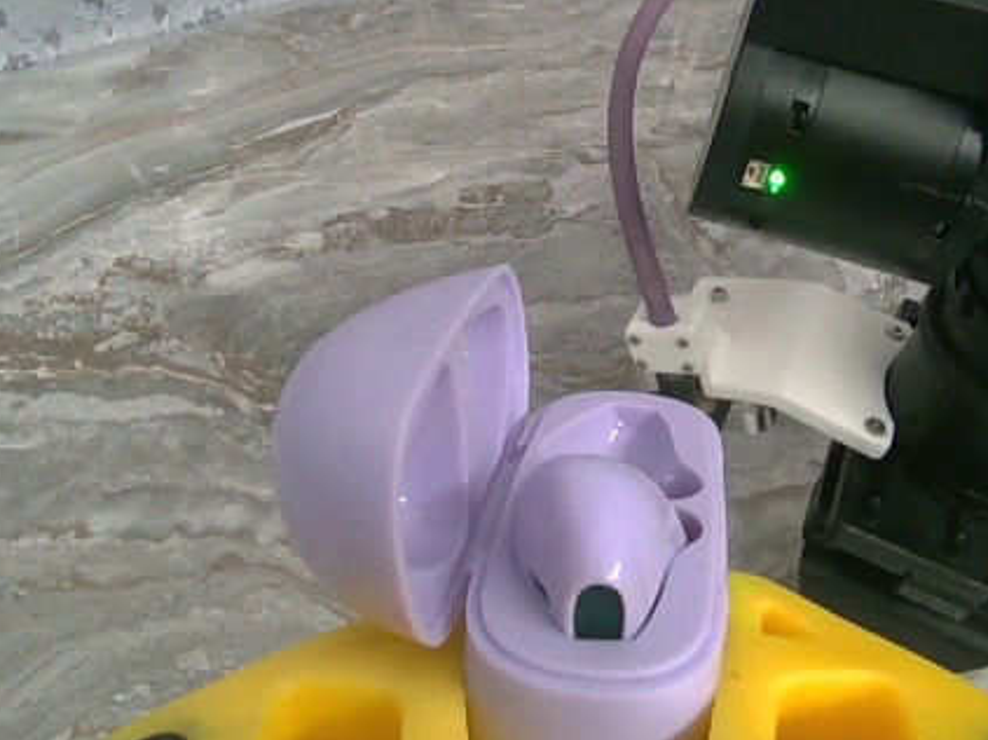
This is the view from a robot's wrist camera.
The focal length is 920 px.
In the actual world, the lilac charging case at (408, 441) is how far from the lilac earbud at (595, 530)?
1.5 centimetres
Find the true width of the lilac earbud at (595, 530).
1.3 centimetres
Tell me how far into the scene the lilac charging case at (408, 441) sits, measured from the camera.
1. 13.8 centimetres
2. 6.6 centimetres
2
